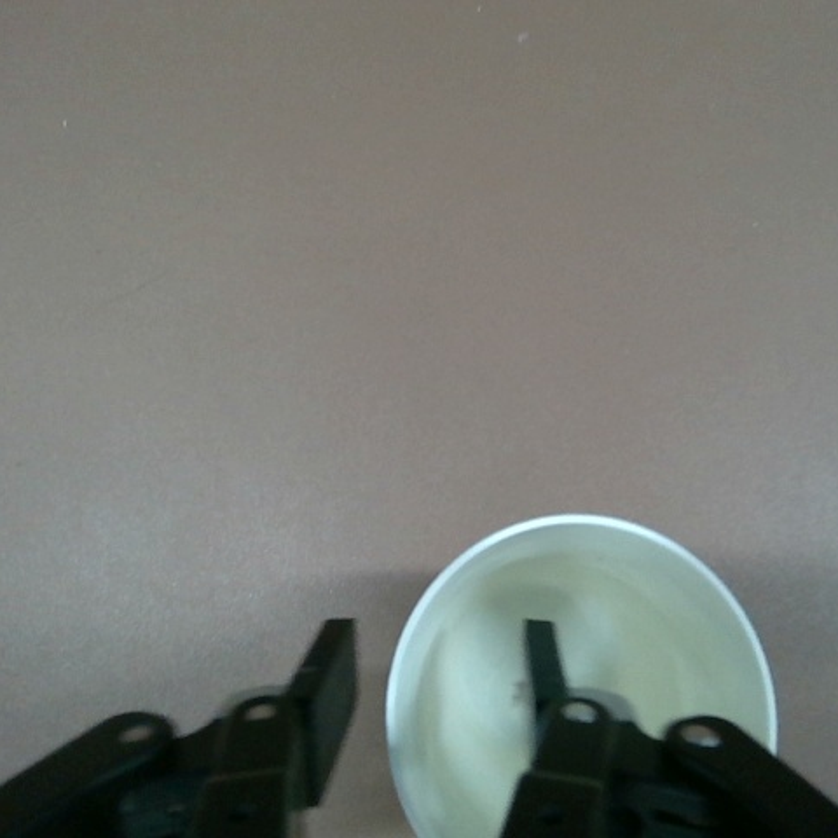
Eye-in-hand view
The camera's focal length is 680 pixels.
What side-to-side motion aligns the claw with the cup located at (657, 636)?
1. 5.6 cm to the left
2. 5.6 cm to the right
2. 5.6 cm to the right
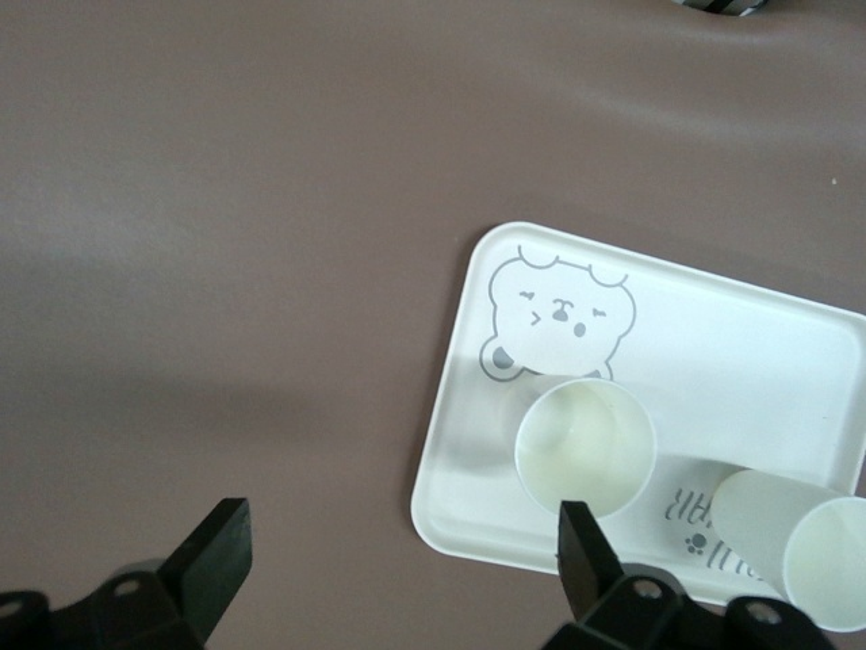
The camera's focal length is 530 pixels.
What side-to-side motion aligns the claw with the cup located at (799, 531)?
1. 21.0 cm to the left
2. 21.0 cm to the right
2. 21.0 cm to the right
